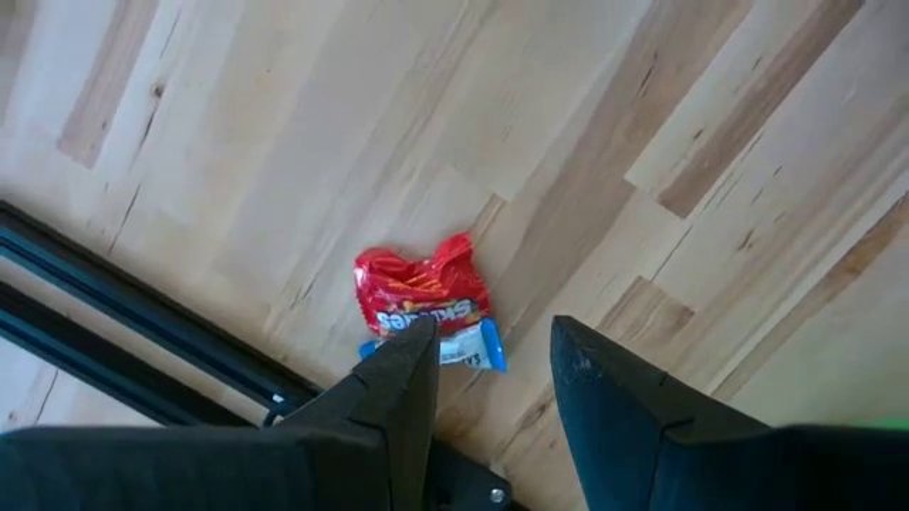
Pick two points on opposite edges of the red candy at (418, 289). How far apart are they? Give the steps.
Actual size ~ 7.6 cm
Edge pixels: (359, 300), (482, 279)
Size in pixels = sqrt((482 - 359)**2 + (300 - 279)**2) = 125 px
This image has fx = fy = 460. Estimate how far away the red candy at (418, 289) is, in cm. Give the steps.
Distance = focal length * actual size / size in pixels = 460 * 7.6 / 125 = 28.0 cm
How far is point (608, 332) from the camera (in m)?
0.287
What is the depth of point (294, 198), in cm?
27.7
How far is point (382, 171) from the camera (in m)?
0.269
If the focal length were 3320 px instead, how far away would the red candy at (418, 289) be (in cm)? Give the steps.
Distance = focal length * actual size / size in pixels = 3320 * 7.6 / 125 = 201.9 cm
